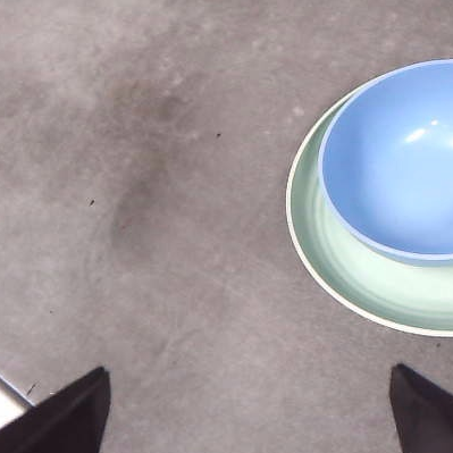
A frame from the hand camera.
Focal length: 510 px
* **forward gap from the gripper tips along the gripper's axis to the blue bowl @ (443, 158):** 10.0 inches.
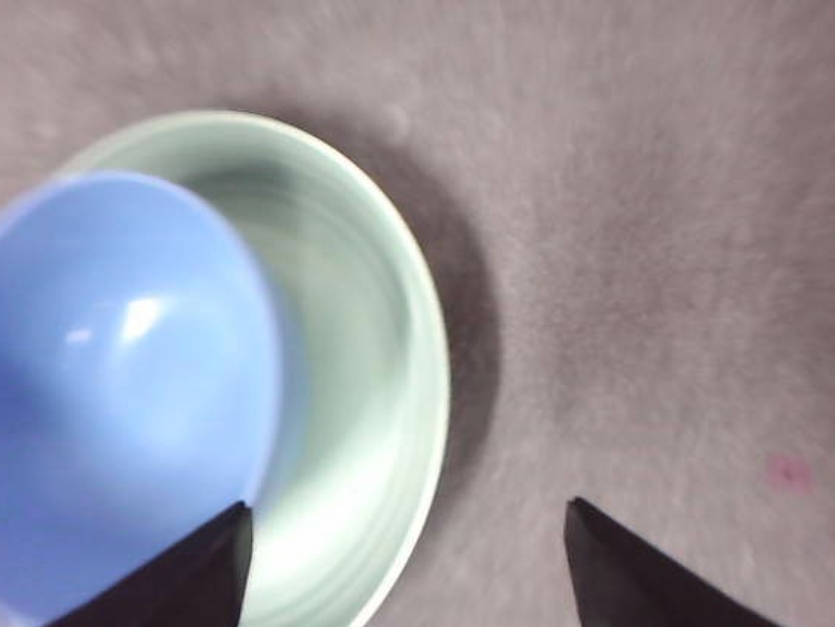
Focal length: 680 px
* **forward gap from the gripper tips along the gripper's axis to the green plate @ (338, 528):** 3.4 inches.
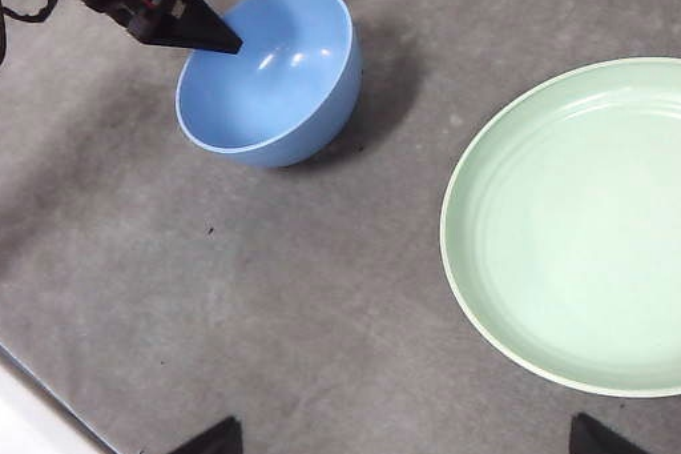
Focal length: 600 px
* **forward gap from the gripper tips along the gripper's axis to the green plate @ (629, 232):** 8.6 inches.
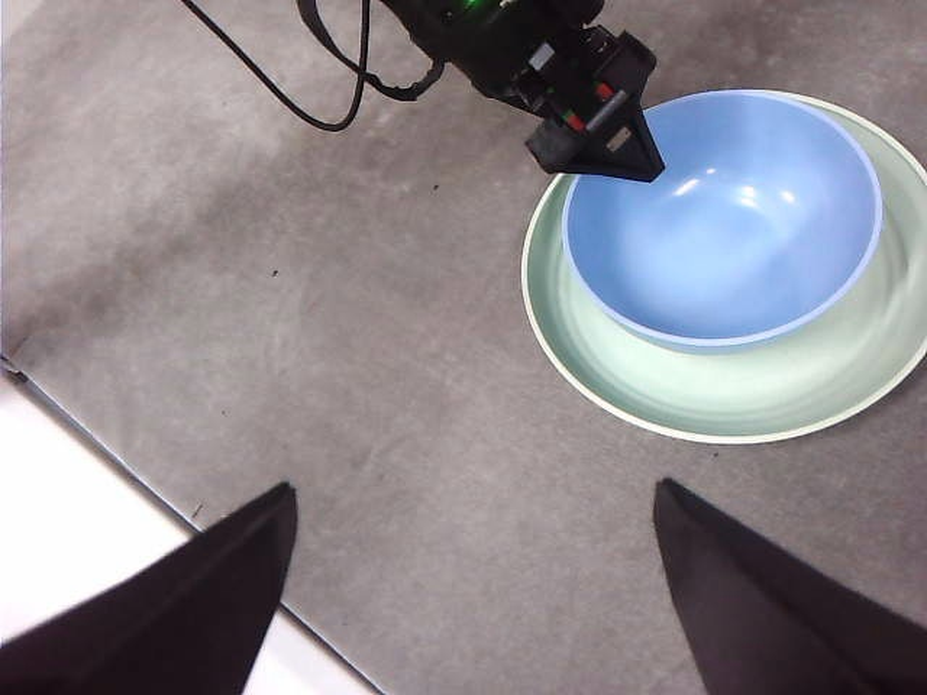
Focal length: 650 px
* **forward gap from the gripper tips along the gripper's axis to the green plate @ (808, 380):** 6.9 inches.
